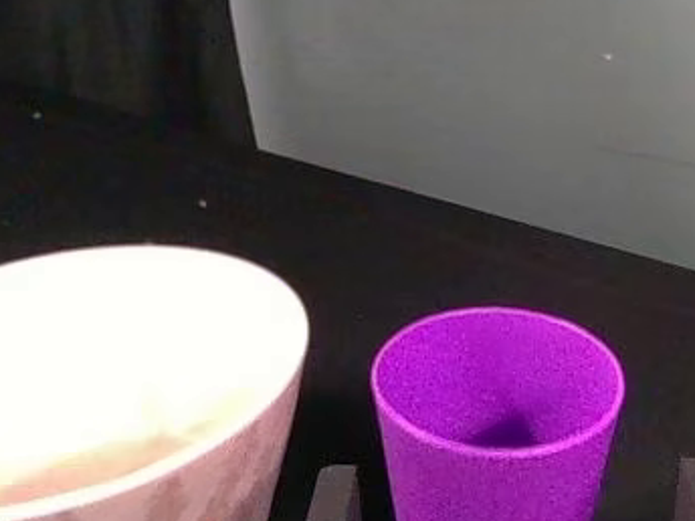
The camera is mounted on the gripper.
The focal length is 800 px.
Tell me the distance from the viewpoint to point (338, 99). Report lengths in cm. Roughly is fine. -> 95cm
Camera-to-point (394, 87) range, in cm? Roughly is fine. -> 89cm
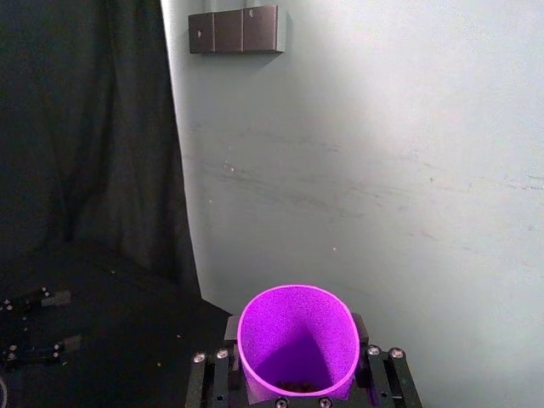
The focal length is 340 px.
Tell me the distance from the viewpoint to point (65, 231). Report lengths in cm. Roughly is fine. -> 86cm
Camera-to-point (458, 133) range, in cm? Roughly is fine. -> 59cm
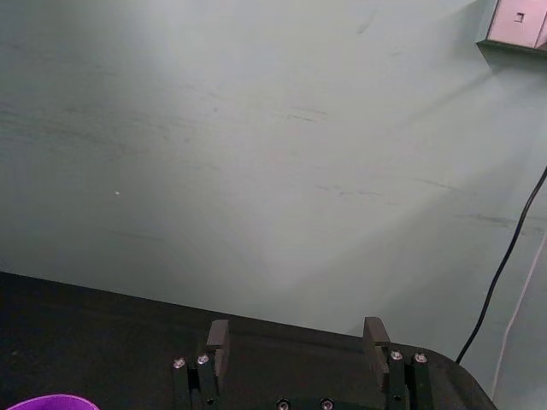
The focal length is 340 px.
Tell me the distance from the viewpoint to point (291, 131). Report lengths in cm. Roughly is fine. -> 67cm
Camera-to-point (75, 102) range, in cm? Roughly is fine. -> 66cm
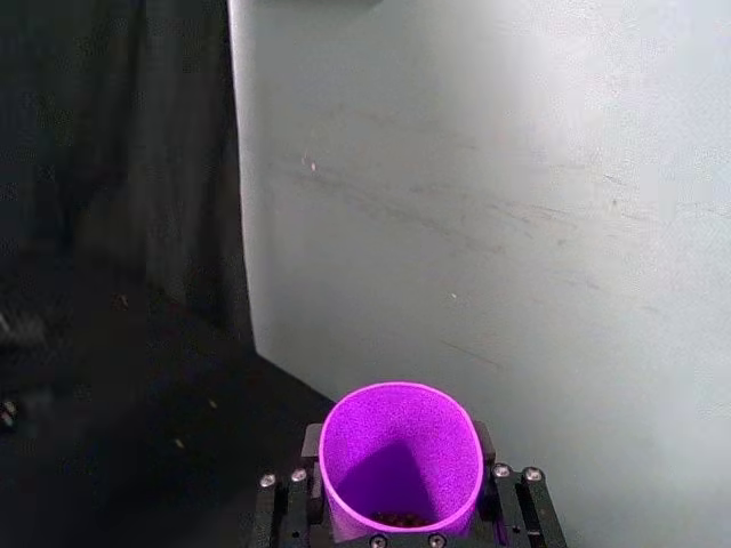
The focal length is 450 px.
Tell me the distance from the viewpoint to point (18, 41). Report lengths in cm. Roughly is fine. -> 65cm
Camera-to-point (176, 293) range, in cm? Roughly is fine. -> 93cm
